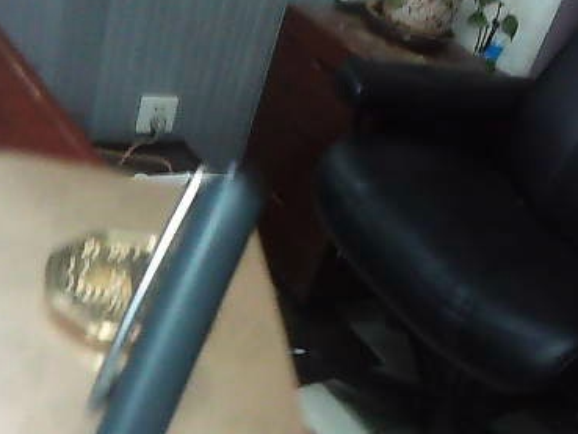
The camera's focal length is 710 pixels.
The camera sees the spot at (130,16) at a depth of 53.6 in.
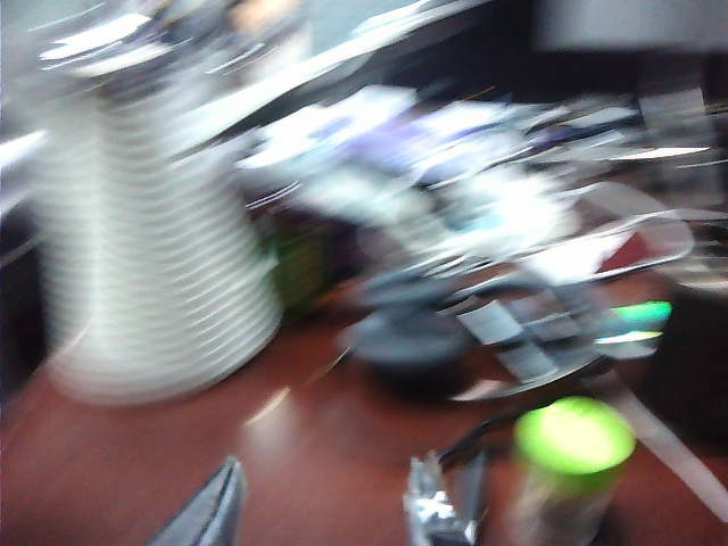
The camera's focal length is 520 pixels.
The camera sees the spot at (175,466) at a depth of 14.2 in.
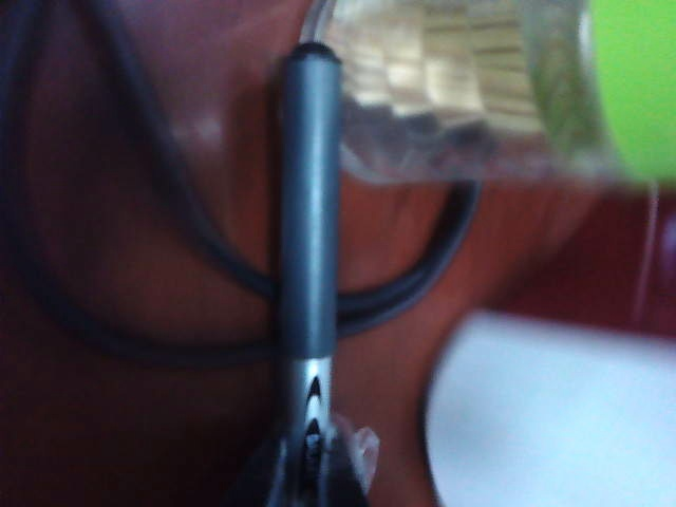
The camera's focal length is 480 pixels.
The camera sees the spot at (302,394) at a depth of 3.8 in.
